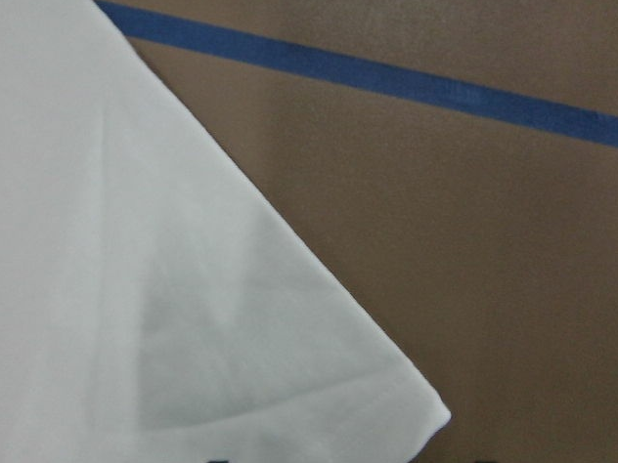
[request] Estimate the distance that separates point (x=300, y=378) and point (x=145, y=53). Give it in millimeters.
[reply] 123 millimetres
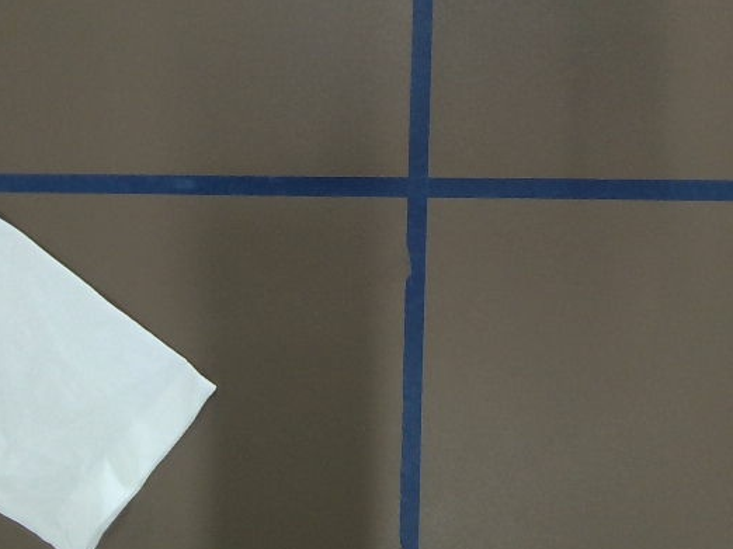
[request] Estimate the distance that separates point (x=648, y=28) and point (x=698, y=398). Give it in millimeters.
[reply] 182 millimetres
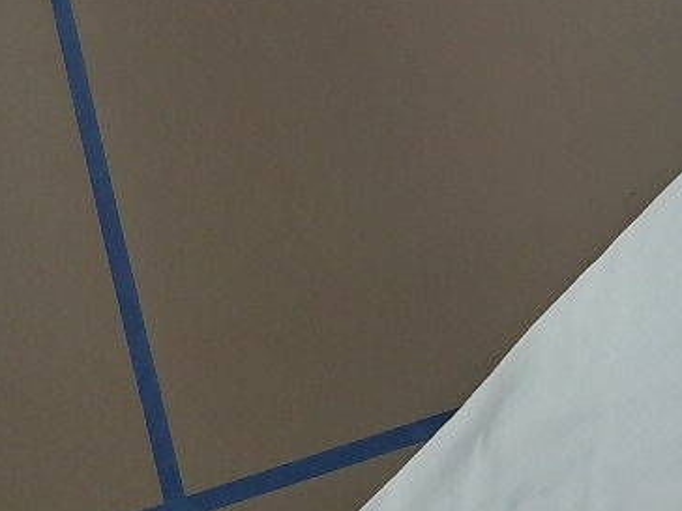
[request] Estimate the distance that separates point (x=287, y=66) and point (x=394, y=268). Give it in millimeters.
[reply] 123 millimetres
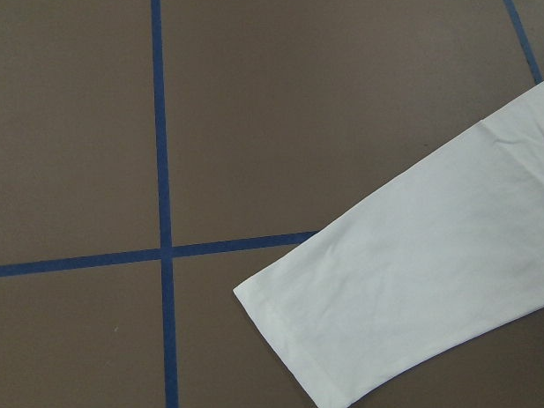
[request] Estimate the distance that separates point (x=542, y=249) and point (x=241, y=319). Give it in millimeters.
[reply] 281 millimetres
